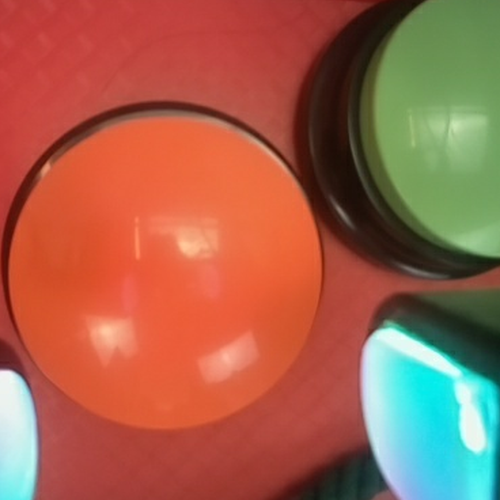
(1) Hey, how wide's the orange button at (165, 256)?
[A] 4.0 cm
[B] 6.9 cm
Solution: [B] 6.9 cm
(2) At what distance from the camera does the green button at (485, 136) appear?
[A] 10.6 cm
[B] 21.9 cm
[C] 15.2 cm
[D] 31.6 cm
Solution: [A] 10.6 cm
